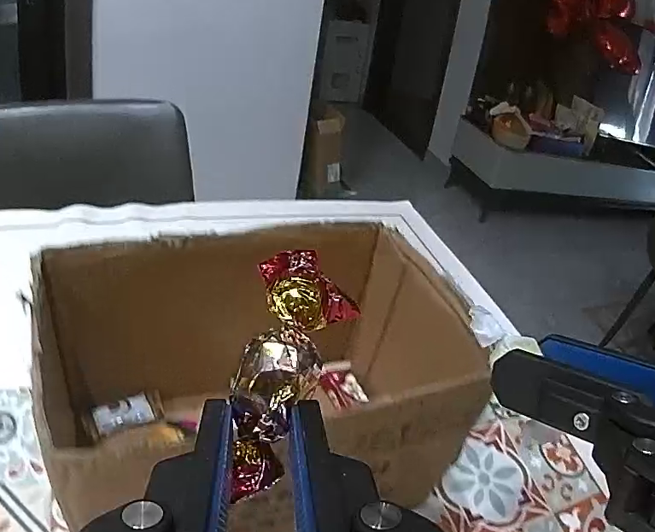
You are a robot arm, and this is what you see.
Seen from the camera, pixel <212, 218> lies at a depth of 62.4 centimetres.
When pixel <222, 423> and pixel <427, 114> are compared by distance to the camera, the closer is pixel <222, 423>.
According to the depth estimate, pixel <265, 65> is 131.6 centimetres from the camera.
